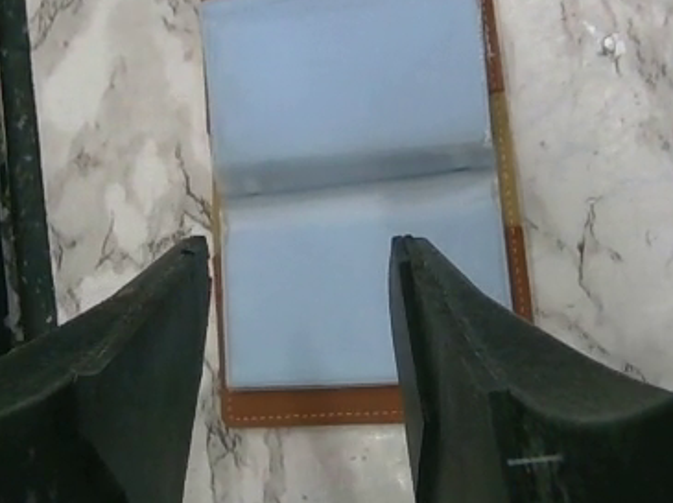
TCP approach offset of the reddish-brown leather fold-open card holder at 351,139: 7.6 cm.
left/right shift for the reddish-brown leather fold-open card holder at 351,139: Right 1.3 cm.
